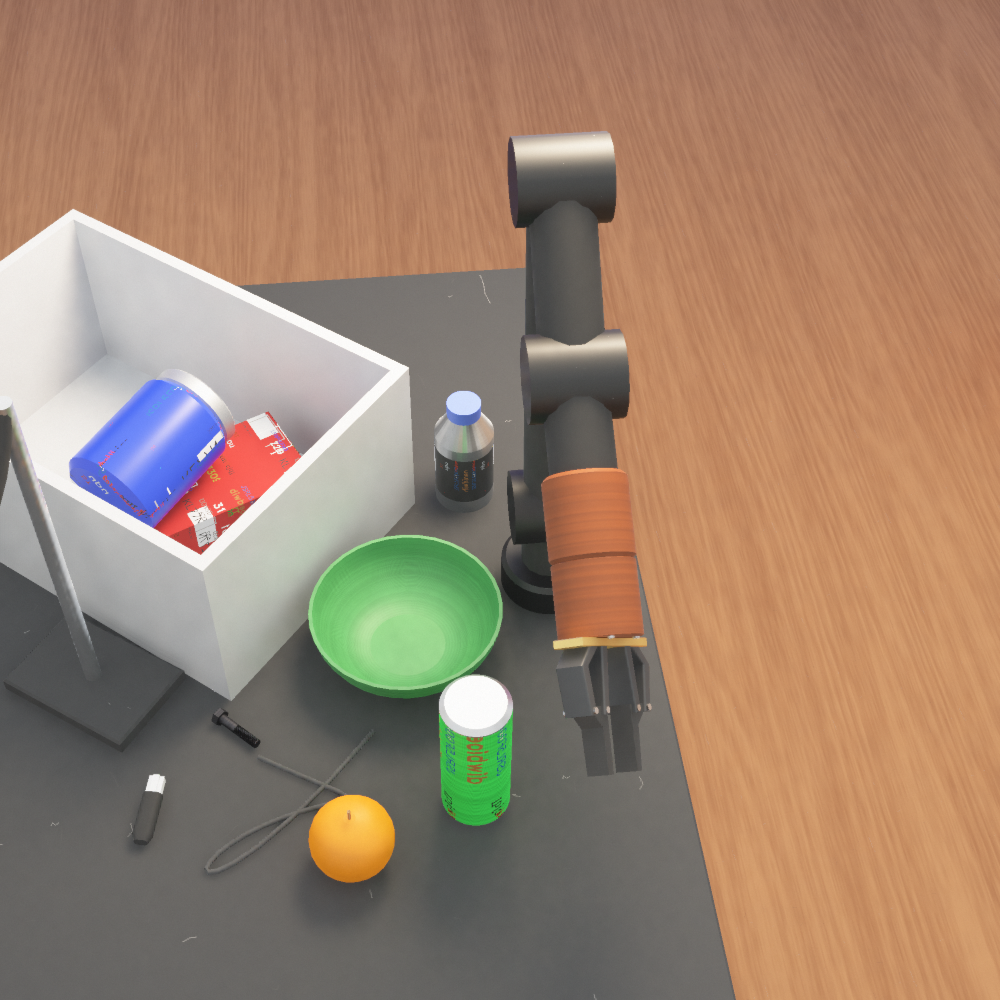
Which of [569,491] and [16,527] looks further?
[16,527]

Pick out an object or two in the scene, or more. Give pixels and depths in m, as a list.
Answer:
- plug (149, 810): 1.127 m
- bowl (405, 615): 1.263 m

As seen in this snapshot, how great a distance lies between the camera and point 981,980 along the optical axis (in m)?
1.772

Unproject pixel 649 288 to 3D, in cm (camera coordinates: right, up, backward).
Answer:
(26.4, 37.4, -260.7)

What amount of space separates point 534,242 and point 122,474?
0.395m

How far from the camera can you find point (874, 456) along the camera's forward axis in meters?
2.344

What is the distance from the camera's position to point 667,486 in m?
2.296

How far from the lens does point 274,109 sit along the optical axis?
2956 mm

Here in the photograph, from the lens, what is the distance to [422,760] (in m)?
1.173

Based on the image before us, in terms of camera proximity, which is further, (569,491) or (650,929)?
(650,929)

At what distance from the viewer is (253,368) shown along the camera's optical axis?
4.400ft

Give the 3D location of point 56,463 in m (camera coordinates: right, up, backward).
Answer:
(-0.414, 0.034, -1.376)

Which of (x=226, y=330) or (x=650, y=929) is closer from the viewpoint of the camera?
(x=650, y=929)

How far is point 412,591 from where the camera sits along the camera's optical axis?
1272mm

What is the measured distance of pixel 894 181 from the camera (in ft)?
9.266

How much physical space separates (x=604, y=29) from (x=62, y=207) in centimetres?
121.6

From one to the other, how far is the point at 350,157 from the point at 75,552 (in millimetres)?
1805

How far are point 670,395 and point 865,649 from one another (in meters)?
0.563
